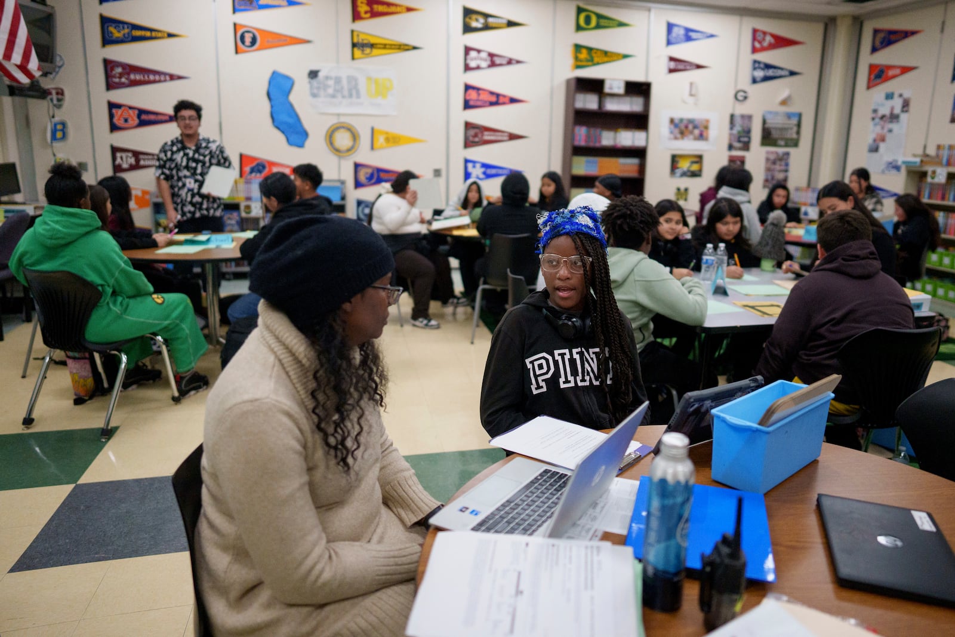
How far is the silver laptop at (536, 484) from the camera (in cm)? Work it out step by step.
Edges: (431, 525), (647, 403)
True size ~ 44.4 cm
Apparent size = sqrt((647 - 431)**2 + (525 - 403)**2) = 248 px
Focal length ~ 650 px
Distance = focal length * true size / apparent size = 650 * 44.4 / 248 = 116.4 cm
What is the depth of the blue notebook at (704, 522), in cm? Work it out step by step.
Edges: (631, 517), (771, 542)
True size ~ 24.7 cm
Apparent size = sqrt((771 - 631)**2 + (542 - 517)**2) = 142 px
Distance = focal length * true size / apparent size = 650 * 24.7 / 142 = 113.1 cm
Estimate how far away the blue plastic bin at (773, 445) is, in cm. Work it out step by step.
Edges: (712, 438), (824, 438)
True size ~ 22.4 cm
Apparent size = 824 - 712 = 112 px
Distance = focal length * true size / apparent size = 650 * 22.4 / 112 = 130.0 cm
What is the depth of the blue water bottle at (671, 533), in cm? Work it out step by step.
Edges: (676, 432), (660, 611)
True size ~ 24.8 cm
Apparent size = sqrt((676 - 660)**2 + (611 - 432)**2) = 180 px
Distance = focal length * true size / apparent size = 650 * 24.8 / 180 = 89.6 cm
